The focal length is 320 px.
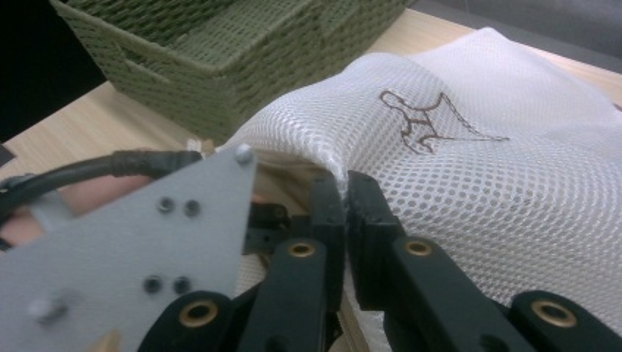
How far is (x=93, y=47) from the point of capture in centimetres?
36.7

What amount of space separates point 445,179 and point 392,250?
0.229 feet

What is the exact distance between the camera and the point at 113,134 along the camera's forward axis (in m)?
0.377

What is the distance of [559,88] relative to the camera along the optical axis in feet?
1.076

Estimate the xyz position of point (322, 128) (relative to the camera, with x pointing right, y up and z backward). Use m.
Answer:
(0.004, 0.019, -0.125)

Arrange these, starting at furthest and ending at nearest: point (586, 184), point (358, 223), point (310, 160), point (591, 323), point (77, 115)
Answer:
1. point (77, 115)
2. point (586, 184)
3. point (310, 160)
4. point (358, 223)
5. point (591, 323)

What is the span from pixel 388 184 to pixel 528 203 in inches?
2.29

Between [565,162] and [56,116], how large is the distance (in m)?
0.514

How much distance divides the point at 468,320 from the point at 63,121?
1.594ft

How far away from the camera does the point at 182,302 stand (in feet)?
0.194

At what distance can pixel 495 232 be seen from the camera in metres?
0.121

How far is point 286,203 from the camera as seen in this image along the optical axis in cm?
14.3

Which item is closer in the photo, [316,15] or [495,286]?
[495,286]

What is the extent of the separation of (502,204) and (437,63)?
0.912ft

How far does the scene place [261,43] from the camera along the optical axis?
26.8cm

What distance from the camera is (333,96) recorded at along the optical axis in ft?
0.547

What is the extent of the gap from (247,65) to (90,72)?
1.629ft

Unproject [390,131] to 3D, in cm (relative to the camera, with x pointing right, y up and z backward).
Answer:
(4.0, 2.2, -16.1)

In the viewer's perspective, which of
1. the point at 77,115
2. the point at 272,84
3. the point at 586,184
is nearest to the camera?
the point at 586,184

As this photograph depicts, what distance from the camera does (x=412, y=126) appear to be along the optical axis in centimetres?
16.9

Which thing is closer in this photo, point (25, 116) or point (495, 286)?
point (495, 286)

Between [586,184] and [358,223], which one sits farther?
[586,184]

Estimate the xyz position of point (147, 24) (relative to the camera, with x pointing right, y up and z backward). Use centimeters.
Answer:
(-22.5, 20.9, -43.6)
